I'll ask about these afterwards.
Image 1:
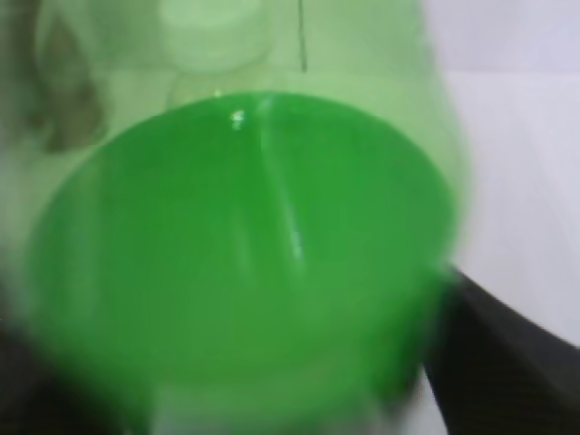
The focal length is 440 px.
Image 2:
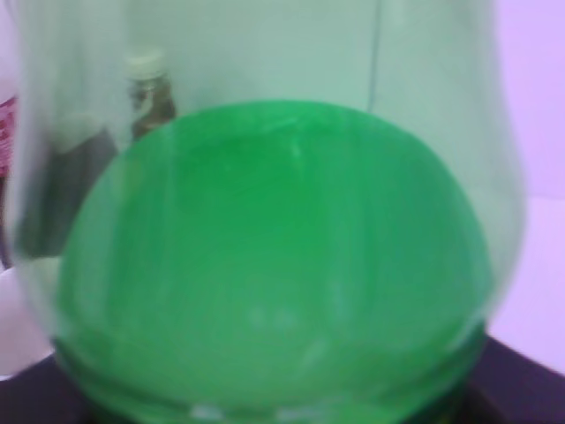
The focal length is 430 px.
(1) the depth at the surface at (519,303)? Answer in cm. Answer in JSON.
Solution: {"value_cm": 30.5}
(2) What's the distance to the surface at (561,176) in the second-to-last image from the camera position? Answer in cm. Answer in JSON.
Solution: {"value_cm": 25.2}
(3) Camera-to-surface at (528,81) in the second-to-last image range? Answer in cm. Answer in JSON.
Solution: {"value_cm": 33.3}
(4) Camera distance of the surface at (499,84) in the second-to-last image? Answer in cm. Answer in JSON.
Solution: {"value_cm": 33.2}
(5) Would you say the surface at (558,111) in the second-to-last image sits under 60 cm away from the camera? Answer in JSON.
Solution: {"value": true}
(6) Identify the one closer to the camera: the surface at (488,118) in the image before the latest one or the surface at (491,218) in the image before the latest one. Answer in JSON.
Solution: {"value": "surface at (491,218) in the image before the latest one"}
